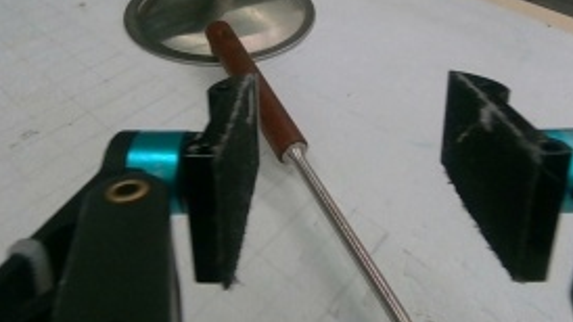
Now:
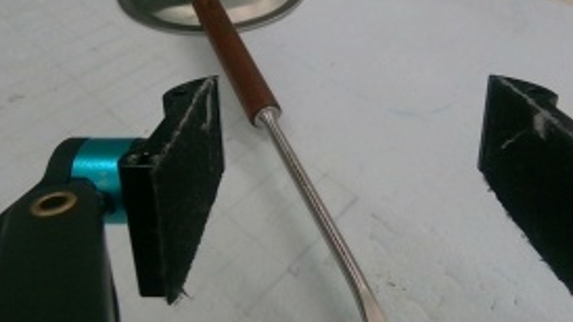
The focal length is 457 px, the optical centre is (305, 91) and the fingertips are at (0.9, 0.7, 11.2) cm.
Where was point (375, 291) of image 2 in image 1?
out of view
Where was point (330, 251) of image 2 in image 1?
[368, 286]
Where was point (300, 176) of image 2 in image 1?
[331, 209]
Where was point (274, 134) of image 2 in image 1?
[304, 169]
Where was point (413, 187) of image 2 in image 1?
[440, 220]
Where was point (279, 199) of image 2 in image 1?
[311, 237]
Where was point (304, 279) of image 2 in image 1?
[344, 320]
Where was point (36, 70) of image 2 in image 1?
[48, 103]
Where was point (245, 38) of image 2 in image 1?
[262, 70]
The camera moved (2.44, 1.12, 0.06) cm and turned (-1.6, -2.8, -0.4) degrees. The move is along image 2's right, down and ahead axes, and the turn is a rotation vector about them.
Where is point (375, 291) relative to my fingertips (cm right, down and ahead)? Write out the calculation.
Match in image 1: out of view, so can't triangulate
Estimated depth ≈ 17.9 cm
Right of the camera = (x − centre x) × depth ÷ focal length = (375 − 305) × 17.9 ÷ 457 = 2.7 cm
Down from the camera = (y − centre y) × depth ÷ focal length = (291 − 91) × 17.9 ÷ 457 = 7.8 cm
From the fingertips = (right, down, depth) − fingertips = (2.7, 7.8, 17.9) − (0.9, 0.7, 11.2) = (1.8, 7.1, 6.7) cm
Between the fingers? no
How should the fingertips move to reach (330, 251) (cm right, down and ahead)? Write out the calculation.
Match in image 1: (368, 286)
Lens distortion: small
Corrected for the turn = (368, 286) rotated by (1.6, 2.8, 0.4) degrees = (389, 273)
Parallax in x = 389 − 330 = 59 px
Pixels from centre = 389 − 305 = 84 px
Depth = (focal length × move right − pixels from centre × move ahead) ÷ parallax = (457 × 2.44 − 84 × 0.06) ÷ 59 = (1115.08 − 5.04) ÷ 59 = 1110.04 ÷ 59 = 18.8 cm
Right of the camera = (x − centre x) × depth ÷ focal length = (330 − 305) × 18.8 ÷ 457 = 1.0 cm
Down from the camera = (y − centre y) × depth ÷ focal length = (251 − 91) × 18.8 ÷ 457 = 6.6 cm
From the fingertips = (right, down, depth) − fingertips = (1.0, 6.6, 18.8) − (0.9, 0.7, 11.2) = (0.1, 5.9, 7.6) cm
Between the fingers? no
